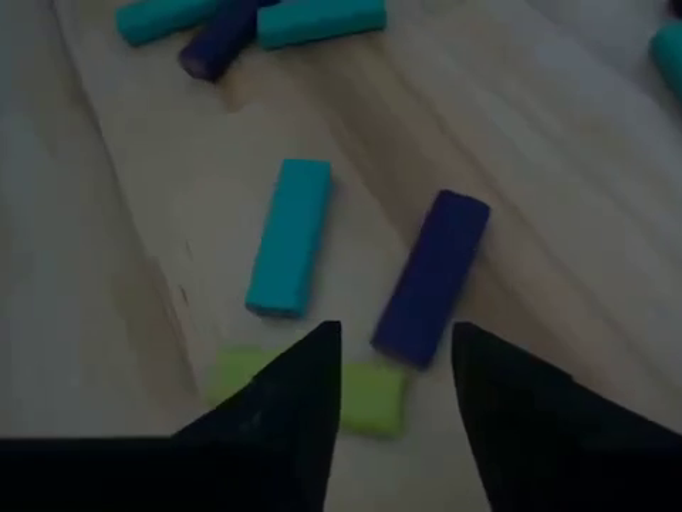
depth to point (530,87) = 235 millimetres.
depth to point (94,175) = 263 millimetres.
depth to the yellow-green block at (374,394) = 172 millimetres.
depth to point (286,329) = 203 millimetres.
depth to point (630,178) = 204 millimetres.
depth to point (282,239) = 208 millimetres.
